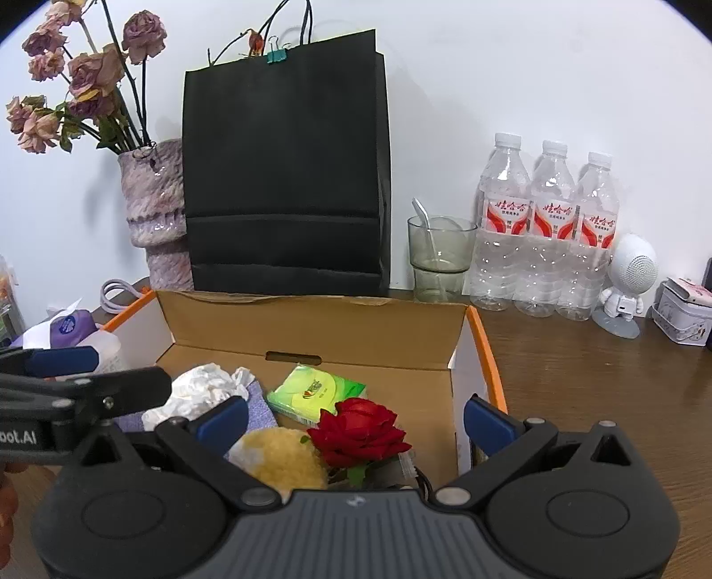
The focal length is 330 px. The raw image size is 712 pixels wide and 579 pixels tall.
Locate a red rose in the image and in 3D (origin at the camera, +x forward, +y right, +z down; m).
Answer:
(362,431), at (0.175, 0.003, 0.061)

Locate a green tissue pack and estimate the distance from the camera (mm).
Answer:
[318, 392], 250 mm

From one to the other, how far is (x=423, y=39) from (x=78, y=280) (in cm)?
96.8

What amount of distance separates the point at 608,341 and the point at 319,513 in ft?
1.427

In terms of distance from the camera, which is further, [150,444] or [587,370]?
[587,370]

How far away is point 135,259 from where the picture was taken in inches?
22.83

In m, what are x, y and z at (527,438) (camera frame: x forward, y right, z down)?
(0.077, 0.046, 0.031)

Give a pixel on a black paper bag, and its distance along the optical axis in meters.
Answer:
[284, 178], 0.327 meters

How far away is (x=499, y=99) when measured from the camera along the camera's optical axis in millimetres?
315

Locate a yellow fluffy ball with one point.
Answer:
[281, 458]

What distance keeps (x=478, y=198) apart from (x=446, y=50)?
20.3cm

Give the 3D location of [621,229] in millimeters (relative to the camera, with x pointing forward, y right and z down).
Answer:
(344, 374, -131)

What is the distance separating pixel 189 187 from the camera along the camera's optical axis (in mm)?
349

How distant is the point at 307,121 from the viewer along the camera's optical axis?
29.2 centimetres

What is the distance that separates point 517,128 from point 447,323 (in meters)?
0.279

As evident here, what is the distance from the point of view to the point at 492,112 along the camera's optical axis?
0.327m

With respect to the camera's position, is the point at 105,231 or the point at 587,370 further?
the point at 105,231

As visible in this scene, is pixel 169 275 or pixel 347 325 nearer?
pixel 347 325

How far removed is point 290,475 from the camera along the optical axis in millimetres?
149

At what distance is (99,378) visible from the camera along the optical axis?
0.097m

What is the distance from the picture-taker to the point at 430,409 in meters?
0.259

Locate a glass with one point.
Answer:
(438,258)
